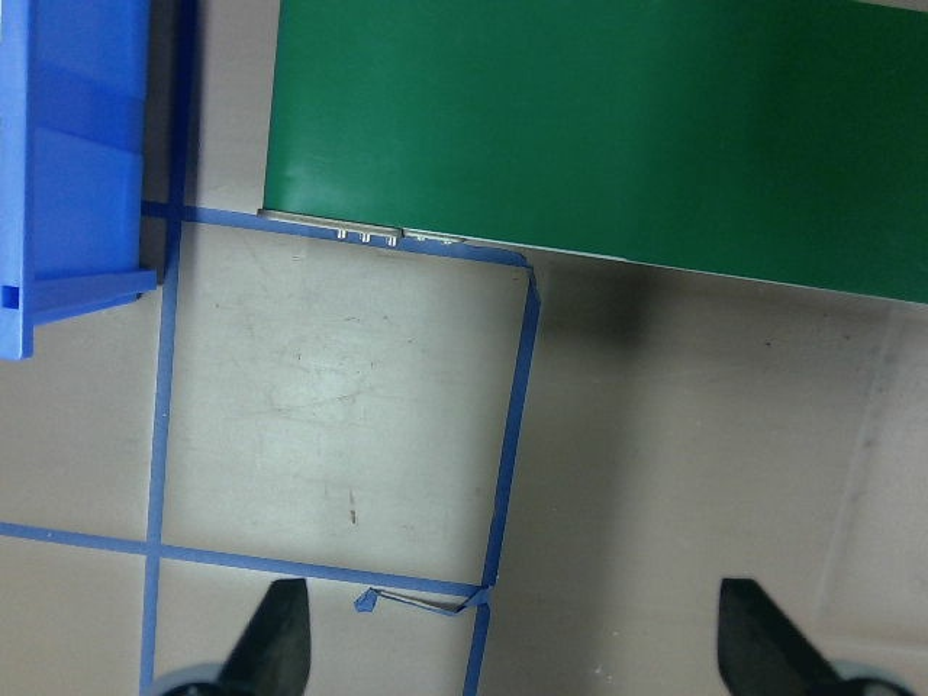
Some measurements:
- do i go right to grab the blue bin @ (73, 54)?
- no
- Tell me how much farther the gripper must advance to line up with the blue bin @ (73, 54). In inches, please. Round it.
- 8 inches
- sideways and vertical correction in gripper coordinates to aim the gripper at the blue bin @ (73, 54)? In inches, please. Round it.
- left 8 inches, then up 7 inches
